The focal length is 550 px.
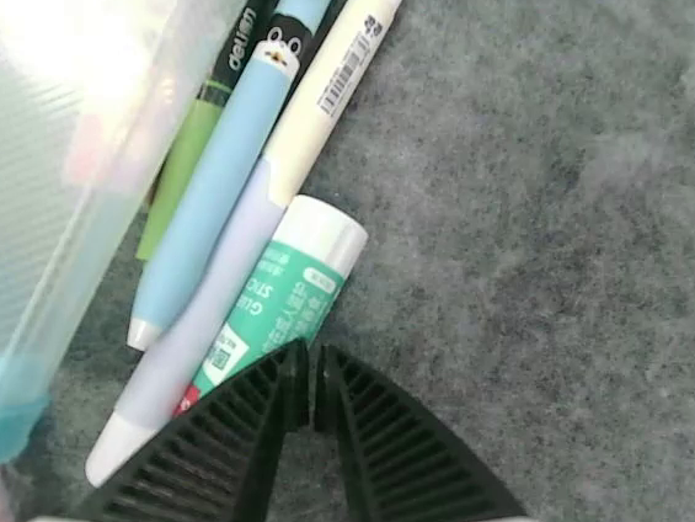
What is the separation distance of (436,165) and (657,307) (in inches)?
2.81

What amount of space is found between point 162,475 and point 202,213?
0.060 m

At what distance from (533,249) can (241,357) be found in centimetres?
8.0

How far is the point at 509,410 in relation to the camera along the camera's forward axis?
141mm

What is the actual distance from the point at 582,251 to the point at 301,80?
86mm

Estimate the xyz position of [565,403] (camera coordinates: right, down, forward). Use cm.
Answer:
(5.7, 3.7, 14.4)

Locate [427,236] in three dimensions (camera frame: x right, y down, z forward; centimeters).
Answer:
(2.1, -0.6, 14.3)

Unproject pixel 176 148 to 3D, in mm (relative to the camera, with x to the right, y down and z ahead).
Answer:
(-40, -26, 130)

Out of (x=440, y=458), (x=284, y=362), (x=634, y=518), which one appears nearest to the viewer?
(x=440, y=458)

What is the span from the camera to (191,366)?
124mm

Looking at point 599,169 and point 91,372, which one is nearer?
point 91,372

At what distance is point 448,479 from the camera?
8.9 cm

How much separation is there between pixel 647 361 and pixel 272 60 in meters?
0.123

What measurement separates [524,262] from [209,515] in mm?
100

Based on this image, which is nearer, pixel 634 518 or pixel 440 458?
pixel 440 458

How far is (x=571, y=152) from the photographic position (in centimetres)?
15.1

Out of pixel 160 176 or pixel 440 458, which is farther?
pixel 160 176

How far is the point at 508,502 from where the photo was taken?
0.275 feet

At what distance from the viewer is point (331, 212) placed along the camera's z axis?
0.413 feet

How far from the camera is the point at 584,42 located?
15.5 cm

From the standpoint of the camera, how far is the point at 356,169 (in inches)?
5.61

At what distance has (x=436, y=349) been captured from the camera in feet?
0.461

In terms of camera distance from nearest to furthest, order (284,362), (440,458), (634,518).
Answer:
(440,458)
(284,362)
(634,518)
